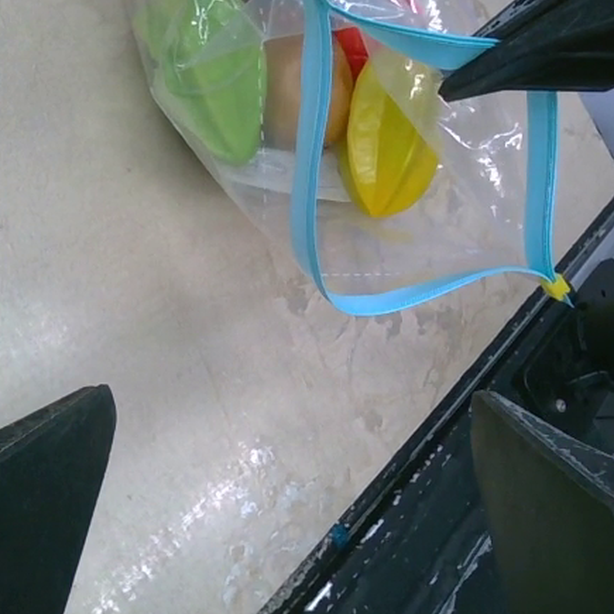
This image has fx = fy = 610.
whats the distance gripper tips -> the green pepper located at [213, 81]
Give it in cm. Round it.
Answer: About 18 centimetres.
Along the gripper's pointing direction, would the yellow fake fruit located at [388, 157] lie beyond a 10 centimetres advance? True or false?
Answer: True.
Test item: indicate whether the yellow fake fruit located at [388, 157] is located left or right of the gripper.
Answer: Right.
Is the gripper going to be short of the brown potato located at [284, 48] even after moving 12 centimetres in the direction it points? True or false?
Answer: True.
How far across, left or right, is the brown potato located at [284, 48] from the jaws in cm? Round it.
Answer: Left 1 centimetre.
